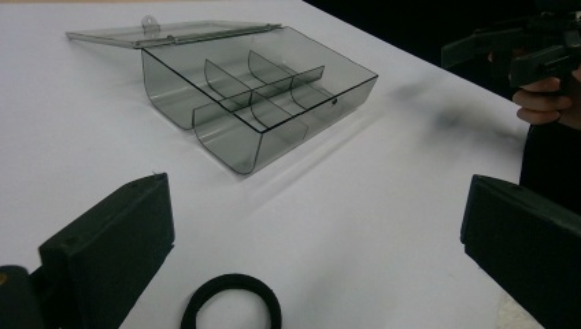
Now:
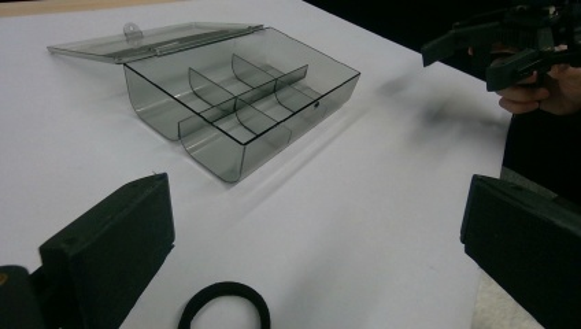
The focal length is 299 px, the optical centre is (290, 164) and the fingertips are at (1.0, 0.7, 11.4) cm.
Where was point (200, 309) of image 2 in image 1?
[206, 301]
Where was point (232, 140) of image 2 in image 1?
[249, 128]
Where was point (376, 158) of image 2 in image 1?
[390, 160]
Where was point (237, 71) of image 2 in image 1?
[253, 69]
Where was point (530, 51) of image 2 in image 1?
[558, 47]
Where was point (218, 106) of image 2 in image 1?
[233, 98]
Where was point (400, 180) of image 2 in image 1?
[414, 183]
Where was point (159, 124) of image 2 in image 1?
[173, 112]
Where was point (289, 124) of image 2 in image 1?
[306, 118]
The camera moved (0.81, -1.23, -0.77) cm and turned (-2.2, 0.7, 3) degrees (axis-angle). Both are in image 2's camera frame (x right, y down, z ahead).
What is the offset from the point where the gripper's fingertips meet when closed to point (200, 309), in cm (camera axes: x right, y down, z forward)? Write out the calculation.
Match in image 1: (206, 301)
Lens distortion: small
Without the rotation = (206, 301) rotated by (2.2, -0.7, -3) degrees = (210, 292)
Parallax in y = 292 - 309 = -17 px
Pixels from centre = 292 - 164 = 128 px
Depth = (focal length · move down - pixels from centre · move ahead) / parallax = (299 · (-1.23) - 128 · (-0.77)) / (-17) = (-367.77 - (-98.56)) / (-17) = -269.21 / (-17) = 15.8 cm
Right of the camera = (x - centre x) · depth / focal length = (200 - 290) · 15.8 / 299 = -4.8 cm
Down from the camera = (y - centre y) · depth / focal length = (309 - 164) · 15.8 / 299 = 7.7 cm
Offset = (right, down, depth) - fingertips = (-4.8, 7.7, 15.8) - (1.0, 0.7, 11.4) = (-5.8, 7.0, 4.4) cm
Between the fingers? no
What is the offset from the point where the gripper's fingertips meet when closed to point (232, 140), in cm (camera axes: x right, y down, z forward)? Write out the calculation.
Match in image 1: (249, 128)
Lens distortion: small
Without the rotation = (249, 128) rotated by (2.2, -0.7, -3) degrees = (243, 119)
Parallax in y = 119 - 140 = -21 px
Pixels from centre = 119 - 164 = -45 px
Depth = (focal length · move down - pixels from centre · move ahead) / parallax = (299 · (-1.23) - (-45) · (-0.77)) / (-21) = (-367.77 - 34.65) / (-21) = -402.42 / (-21) = 19.2 cm
Right of the camera = (x - centre x) · depth / focal length = (232 - 290) · 19.2 / 299 = -3.7 cm
Down from the camera = (y - centre y) · depth / focal length = (140 - 164) · 19.2 / 299 = -1.5 cm
Offset = (right, down, depth) - fingertips = (-3.7, -1.5, 19.2) - (1.0, 0.7, 11.4) = (-4.7, -2.2, 7.8) cm
Between the fingers? no
